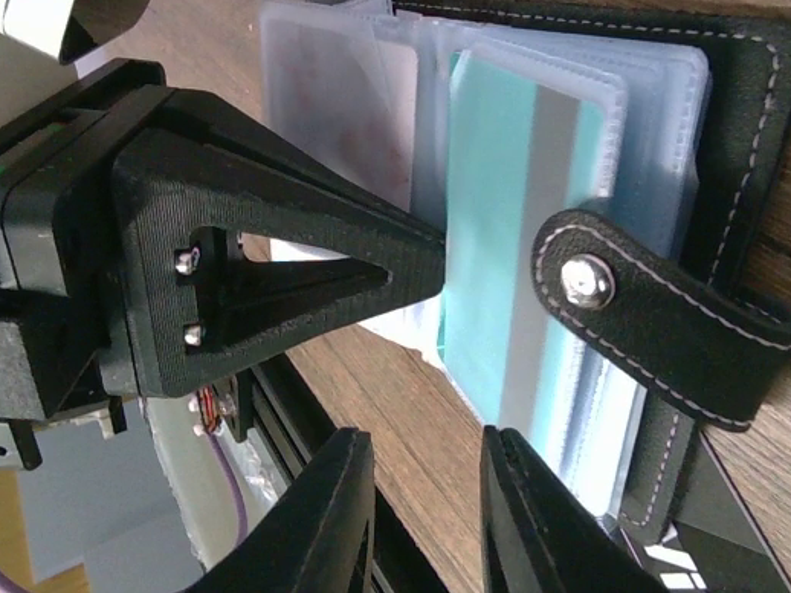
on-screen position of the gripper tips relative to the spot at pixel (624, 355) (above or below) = below
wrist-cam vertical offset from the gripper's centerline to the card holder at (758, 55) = 2.4 inches up
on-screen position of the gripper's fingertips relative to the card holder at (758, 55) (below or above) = below
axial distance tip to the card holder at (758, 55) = 0.9 inches
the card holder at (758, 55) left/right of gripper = right
